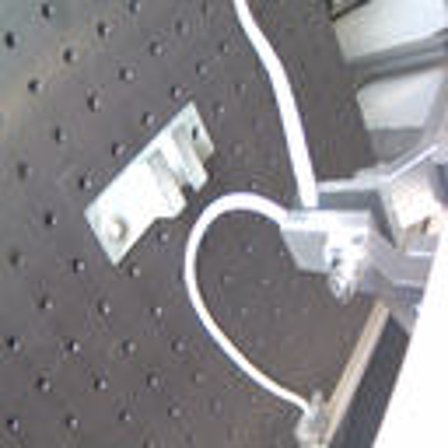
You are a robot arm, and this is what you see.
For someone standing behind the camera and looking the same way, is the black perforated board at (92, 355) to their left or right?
left

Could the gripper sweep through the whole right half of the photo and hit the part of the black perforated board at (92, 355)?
no

